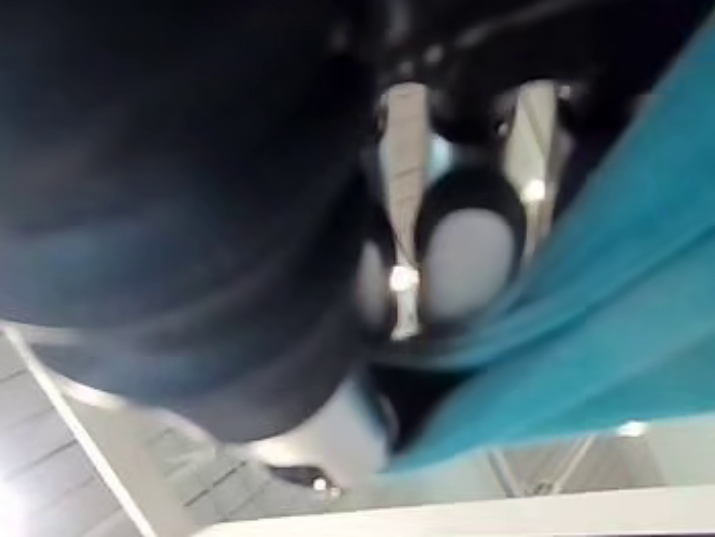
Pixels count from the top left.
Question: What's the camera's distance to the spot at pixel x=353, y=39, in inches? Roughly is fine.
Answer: 2 inches

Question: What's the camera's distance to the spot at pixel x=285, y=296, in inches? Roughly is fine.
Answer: 3 inches

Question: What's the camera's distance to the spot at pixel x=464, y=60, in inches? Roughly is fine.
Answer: 3 inches

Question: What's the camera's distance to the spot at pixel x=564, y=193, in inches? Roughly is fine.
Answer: 4 inches

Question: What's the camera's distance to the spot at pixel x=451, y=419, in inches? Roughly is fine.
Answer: 5 inches

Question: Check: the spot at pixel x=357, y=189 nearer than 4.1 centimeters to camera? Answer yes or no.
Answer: no

